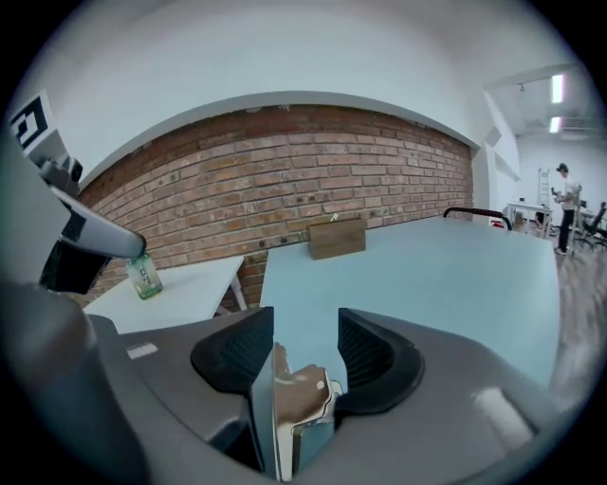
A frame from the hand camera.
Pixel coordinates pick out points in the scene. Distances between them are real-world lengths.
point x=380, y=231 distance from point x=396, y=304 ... 520 millimeters
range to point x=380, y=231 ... 663 millimeters
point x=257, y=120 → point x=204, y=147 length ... 271 millimeters
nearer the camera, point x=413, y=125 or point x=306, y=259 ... point x=306, y=259
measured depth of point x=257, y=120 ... 522 millimeters
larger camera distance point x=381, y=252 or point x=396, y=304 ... point x=381, y=252
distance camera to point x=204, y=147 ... 502 millimeters
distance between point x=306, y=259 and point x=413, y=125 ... 1089 millimeters
